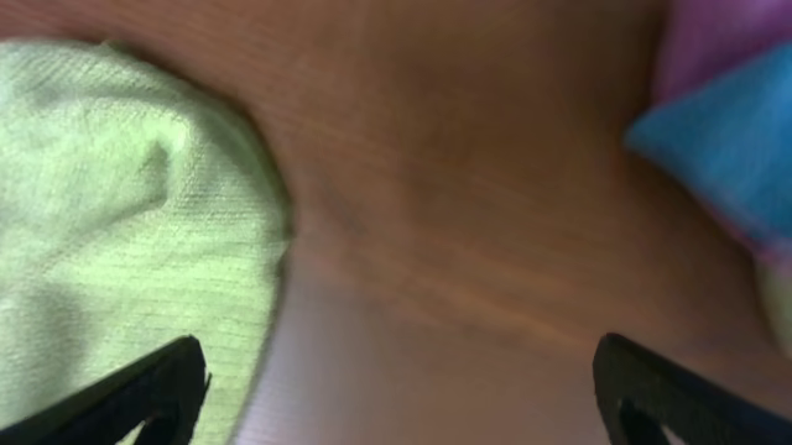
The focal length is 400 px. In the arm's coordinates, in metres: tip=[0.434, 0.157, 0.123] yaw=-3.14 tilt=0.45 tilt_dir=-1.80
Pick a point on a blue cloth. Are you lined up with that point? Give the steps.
Blue cloth: at (713, 136)
Spot straight below the gripper: (367, 284)
Error right in the image ≈ 0.175 m
Error up in the image ≈ 0.081 m
Image right, in the arm's axes = (cos(yaw), sin(yaw)) = (cos(-3.14), sin(-3.14)) = (-1.000, -0.002)
Image up, in the arm's axes = (-sin(yaw), cos(yaw)) = (0.002, -1.000)
Move = error right × image right + error up × image up = 0.175 × (-1.000, -0.002) + 0.081 × (0.002, -1.000) = (-0.175, -0.081) m
Target = tip + move = (0.434, 0.157) + (-0.175, -0.081) = (0.259, 0.076) m
Distance to move = √((-0.175)² + (-0.081)²) = 0.193 m
Lined up (within 0.02 m)? 0.193 ≥ 0.02, so no
